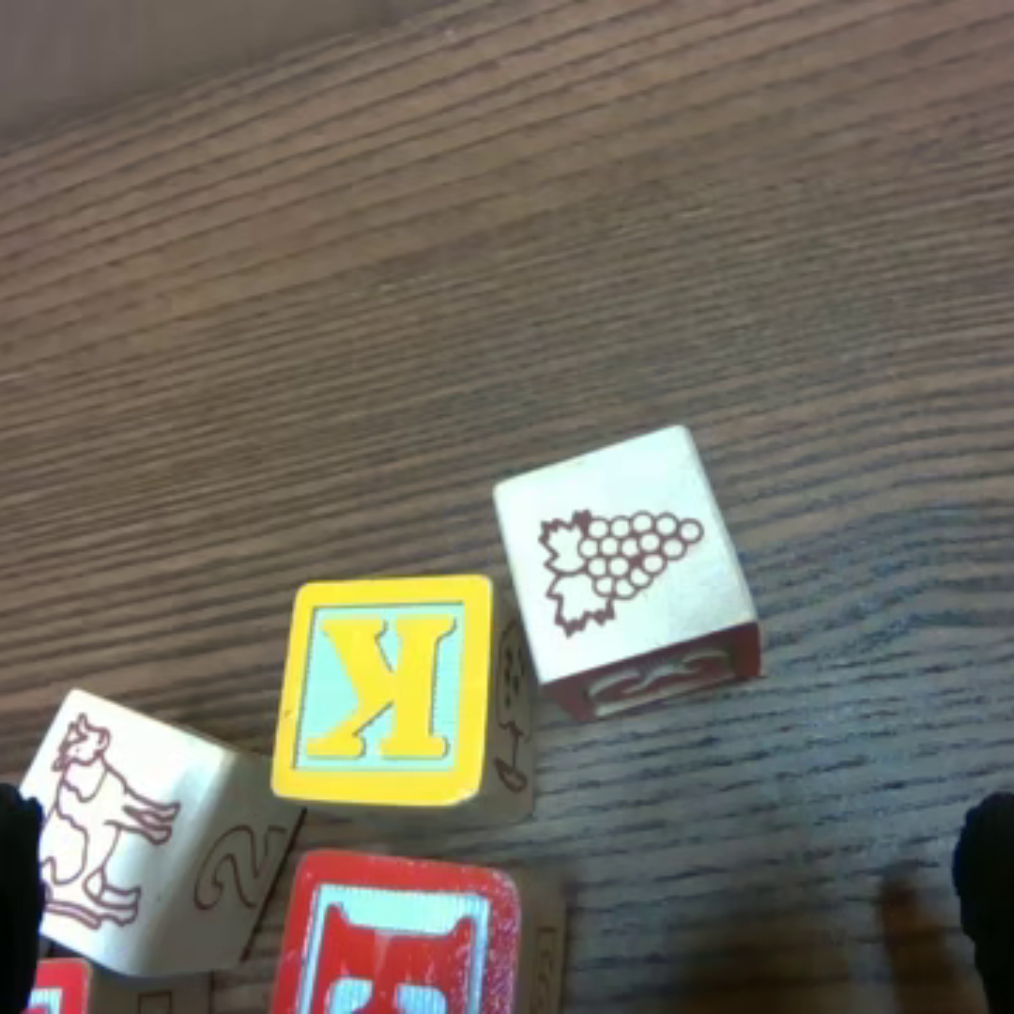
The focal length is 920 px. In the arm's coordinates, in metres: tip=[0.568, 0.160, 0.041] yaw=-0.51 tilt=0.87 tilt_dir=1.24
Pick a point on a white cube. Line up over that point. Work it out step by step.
White cube: pixel (623, 559)
Spot straight below the gripper: (586, 862)
Error right in the image ≈ 0.010 m
Error up in the image ≈ 0.036 m
Image right, in the arm's axes = (cos(yaw), sin(yaw)) = (cos(-0.51), sin(-0.51)) = (0.873, -0.488)
Image up, in the arm's axes = (-sin(yaw), cos(yaw)) = (0.488, 0.873)
Move = error right × image right + error up × image up = 0.010 × (0.873, -0.488) + 0.036 × (0.488, 0.873) = (0.026, 0.027) m
Target = tip + move = (0.568, 0.160) + (0.026, 0.027) = (0.594, 0.187) m
Length of the move = √(0.026² + 0.027²) = 0.037 m
Lined up to begin with (within 0.02 m)? 0.037 ≥ 0.02, so no
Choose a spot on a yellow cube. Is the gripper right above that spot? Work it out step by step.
Yellow cube: pixel (404, 728)
Spot straight below the gripper: (586, 862)
Error right in the image ≈ -0.020 m
Error up in the image ≈ 0.015 m
Image right, in the arm's axes = (cos(yaw), sin(yaw)) = (cos(-0.51), sin(-0.51)) = (0.873, -0.488)
Image up, in the arm's axes = (-sin(yaw), cos(yaw)) = (0.488, 0.873)
Move = error right × image right + error up × image up = -0.020 × (0.873, -0.488) + 0.015 × (0.488, 0.873) = (-0.010, 0.023) m
Target = tip + move = (0.568, 0.160) + (-0.010, 0.023) = (0.558, 0.183) m
Length of the move = √((-0.010)² + 0.023²) = 0.025 m
Lined up (within 0.02 m)? 0.025 ≥ 0.02, so no
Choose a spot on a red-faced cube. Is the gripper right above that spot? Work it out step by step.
Red-faced cube: pixel (415, 933)
Spot straight below the gripper: (586, 862)
Error right in the image ≈ -0.017 m
Error up in the image ≈ -0.009 m
Image right, in the arm's axes = (cos(yaw), sin(yaw)) = (cos(-0.51), sin(-0.51)) = (0.873, -0.488)
Image up, in the arm's axes = (-sin(yaw), cos(yaw)) = (0.488, 0.873)
Move = error right × image right + error up × image up = -0.017 × (0.873, -0.488) + (-0.009) × (0.488, 0.873) = (-0.019, 0.000) m
Target = tip + move = (0.568, 0.160) + (-0.019, 0.000) = (0.549, 0.160) m
Length of the move = √((-0.019)² + 0.000²) = 0.019 m
Lined up (within 0.02 m)? 0.019 < 0.02, so yes
